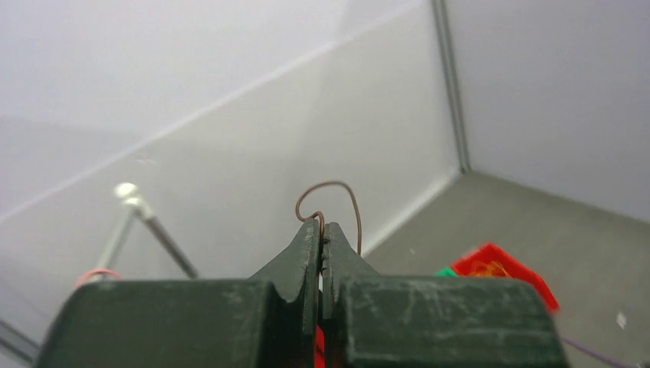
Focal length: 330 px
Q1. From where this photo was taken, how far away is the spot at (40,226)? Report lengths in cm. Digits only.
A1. 57.2

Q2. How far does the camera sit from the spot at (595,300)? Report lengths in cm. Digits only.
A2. 67.3

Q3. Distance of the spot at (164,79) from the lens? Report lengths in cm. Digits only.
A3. 60.6

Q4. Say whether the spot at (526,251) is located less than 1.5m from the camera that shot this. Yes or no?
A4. yes

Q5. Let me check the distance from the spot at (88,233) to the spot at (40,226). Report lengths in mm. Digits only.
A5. 72

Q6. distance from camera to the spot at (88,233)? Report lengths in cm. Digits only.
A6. 61.9

